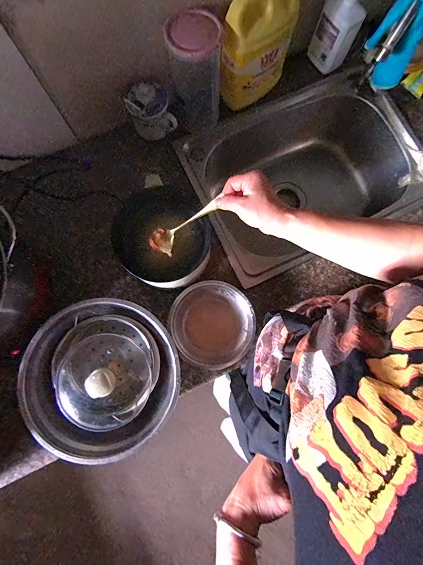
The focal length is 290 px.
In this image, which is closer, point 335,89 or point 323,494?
point 323,494

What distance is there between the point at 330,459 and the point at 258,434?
182 millimetres

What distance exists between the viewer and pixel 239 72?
0.585 meters

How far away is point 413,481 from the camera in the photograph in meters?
0.164

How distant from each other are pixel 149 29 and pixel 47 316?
55.8 centimetres

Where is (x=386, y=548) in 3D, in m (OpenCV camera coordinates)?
(0.097, 0.147, 0.161)

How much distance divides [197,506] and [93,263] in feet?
3.537

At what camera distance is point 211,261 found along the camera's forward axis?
0.628 metres

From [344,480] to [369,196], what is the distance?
82.6cm

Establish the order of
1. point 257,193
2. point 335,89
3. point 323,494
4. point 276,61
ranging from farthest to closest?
point 335,89
point 276,61
point 257,193
point 323,494

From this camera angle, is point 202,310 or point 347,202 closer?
point 202,310

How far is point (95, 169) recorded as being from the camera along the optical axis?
62.6cm

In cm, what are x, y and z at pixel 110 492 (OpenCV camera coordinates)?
(-39.9, 82.8, 114.9)

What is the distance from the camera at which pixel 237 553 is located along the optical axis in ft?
1.022

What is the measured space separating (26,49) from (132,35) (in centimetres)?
17.2

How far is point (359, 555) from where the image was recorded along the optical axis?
170mm

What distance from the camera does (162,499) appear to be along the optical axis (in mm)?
1150

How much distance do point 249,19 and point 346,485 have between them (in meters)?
0.657

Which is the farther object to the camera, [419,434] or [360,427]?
[360,427]

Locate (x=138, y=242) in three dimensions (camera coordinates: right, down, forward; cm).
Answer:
(-15.7, -8.6, 62.6)

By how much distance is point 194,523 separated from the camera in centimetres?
112.9

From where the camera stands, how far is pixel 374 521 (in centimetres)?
17.1

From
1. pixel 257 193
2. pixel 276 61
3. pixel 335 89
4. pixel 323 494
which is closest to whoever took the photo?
pixel 323 494
